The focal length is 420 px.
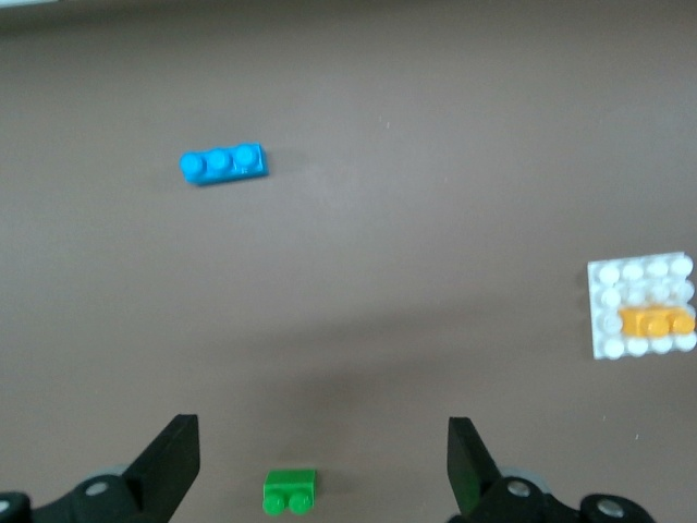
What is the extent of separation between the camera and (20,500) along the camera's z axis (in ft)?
0.336

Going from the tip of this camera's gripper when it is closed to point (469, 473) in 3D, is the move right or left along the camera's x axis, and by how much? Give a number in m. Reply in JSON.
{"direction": "right", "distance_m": 0.046}

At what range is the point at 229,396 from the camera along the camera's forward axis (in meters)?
0.550

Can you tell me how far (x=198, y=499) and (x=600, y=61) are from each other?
0.776 meters

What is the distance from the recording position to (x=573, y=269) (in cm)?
55.2

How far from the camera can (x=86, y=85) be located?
522 millimetres

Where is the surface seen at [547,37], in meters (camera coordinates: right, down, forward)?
(0.248, -0.291, 0.531)

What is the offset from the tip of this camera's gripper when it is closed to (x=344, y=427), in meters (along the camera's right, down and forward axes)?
(0.001, 0.151, 0.392)

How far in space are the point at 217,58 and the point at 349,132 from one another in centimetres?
18.8

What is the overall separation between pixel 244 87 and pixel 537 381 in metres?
0.538

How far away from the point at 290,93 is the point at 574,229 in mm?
406

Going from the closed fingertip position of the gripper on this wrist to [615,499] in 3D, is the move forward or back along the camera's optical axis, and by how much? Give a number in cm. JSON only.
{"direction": "back", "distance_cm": 5.9}

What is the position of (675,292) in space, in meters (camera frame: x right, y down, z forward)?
(0.418, 0.034, 0.540)

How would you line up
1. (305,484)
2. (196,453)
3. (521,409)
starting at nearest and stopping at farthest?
(196,453) < (305,484) < (521,409)

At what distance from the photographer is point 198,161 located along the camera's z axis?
484 mm

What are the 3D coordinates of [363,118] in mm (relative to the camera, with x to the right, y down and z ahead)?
(14, -187, 532)

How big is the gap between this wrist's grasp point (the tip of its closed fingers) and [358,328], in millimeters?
385

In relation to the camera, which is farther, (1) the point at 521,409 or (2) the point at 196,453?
(1) the point at 521,409

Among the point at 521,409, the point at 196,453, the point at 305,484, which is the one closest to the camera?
the point at 196,453

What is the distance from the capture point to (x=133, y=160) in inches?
20.80

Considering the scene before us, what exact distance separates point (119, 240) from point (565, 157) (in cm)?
58.3

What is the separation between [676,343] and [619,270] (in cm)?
12.4

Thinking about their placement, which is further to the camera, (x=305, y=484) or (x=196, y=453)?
(x=305, y=484)

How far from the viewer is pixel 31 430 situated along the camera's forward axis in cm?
54.7

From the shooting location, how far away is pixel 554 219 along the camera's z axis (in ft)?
1.795

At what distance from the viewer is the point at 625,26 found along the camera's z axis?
53.3cm

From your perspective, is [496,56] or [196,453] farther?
[496,56]
